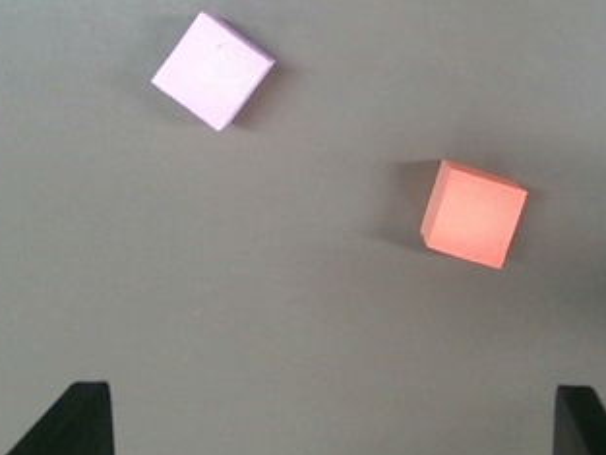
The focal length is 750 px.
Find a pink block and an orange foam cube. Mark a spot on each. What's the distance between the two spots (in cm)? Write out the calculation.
Pink block: at (212, 70), depth ≈ 53.8 cm
Orange foam cube: at (475, 206), depth ≈ 55.7 cm
Gap across the image ≈ 21.5 cm
Depth gap = 55.7 - 53.8 = 1.9 cm
Total distance = sqrt(gap across the image^2 + depth gap^2) = sqrt(21.5^2 + 1.9^2) = 21.6 cm
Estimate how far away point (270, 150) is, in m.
0.604
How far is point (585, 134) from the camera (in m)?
0.617
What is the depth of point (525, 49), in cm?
60.6
